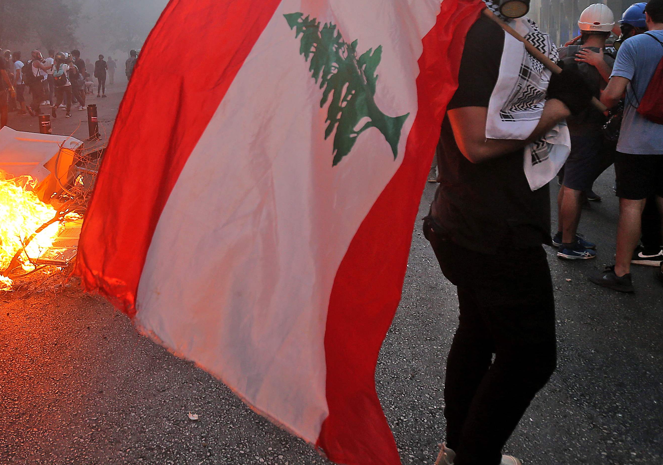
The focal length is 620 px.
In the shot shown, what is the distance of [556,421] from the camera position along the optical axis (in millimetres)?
3003

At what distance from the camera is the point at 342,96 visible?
1.80 metres

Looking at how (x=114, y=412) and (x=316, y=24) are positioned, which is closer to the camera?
(x=316, y=24)

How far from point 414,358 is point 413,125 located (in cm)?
213

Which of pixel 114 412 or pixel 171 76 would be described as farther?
pixel 114 412

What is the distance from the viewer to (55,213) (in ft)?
19.4

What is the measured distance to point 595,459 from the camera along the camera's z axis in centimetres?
274

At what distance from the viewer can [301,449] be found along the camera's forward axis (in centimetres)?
280

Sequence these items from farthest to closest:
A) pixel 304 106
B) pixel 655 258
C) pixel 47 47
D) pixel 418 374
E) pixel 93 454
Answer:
1. pixel 47 47
2. pixel 655 258
3. pixel 418 374
4. pixel 93 454
5. pixel 304 106

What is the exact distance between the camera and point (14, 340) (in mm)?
3849

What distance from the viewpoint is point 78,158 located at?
658 centimetres

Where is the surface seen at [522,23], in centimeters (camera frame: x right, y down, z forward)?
(60, -66, 197)

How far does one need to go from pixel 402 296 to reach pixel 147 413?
2.28 m

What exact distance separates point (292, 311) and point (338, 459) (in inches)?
15.9

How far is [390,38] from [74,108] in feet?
81.6

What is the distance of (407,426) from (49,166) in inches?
187

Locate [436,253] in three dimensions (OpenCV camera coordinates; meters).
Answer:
(0.37, 0.07, 2.25)

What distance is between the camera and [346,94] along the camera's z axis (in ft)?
5.92

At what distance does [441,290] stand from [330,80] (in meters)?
3.19

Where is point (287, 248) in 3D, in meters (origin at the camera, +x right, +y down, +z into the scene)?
(-0.13, 0.04, 1.77)

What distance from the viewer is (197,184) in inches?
72.4

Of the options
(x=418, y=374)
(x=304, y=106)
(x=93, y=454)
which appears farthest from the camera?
(x=418, y=374)
